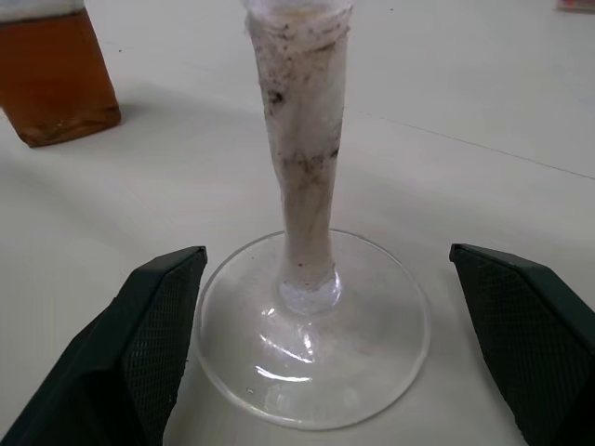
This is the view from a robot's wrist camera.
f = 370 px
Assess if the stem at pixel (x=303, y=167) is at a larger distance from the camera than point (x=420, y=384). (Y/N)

N

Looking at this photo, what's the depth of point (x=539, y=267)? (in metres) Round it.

0.08

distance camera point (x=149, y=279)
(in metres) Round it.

0.07

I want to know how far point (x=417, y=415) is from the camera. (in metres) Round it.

0.09

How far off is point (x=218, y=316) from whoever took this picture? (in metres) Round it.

0.12

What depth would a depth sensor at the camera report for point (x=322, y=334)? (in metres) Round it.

0.11

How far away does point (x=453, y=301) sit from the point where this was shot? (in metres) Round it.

0.12

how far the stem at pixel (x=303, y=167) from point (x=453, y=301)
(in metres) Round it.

0.07

